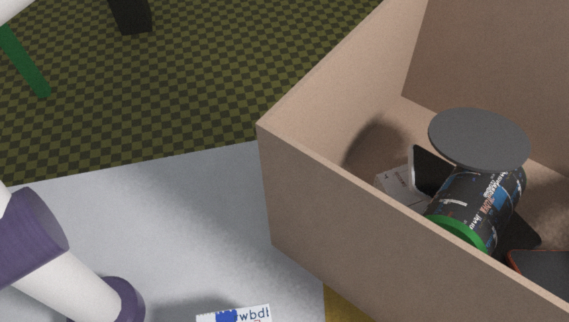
Q1. What's the distance from my viewpoint to the spot at pixel (38, 184)?
A1. 54.0 cm

Q2. Could you check which is nearer to the camera, the coaster @ (479, 139) or the spot at pixel (274, 100)?
A2. The coaster @ (479, 139)

Q3. I'd like the distance from the camera to the spot at pixel (13, 139).
A3. 151.3 cm

Q4. Please tell me the depth of the spot at pixel (259, 181) as seen from the camera.
A4. 53.4 cm

Q5. Does the camera see the spot at pixel (349, 272) from a shorter distance than the spot at pixel (288, 166)? Reply YES or NO.
A5. NO

Q6. how far away is the spot at pixel (561, 153) from the camera in this shot
A6. 50.2 cm

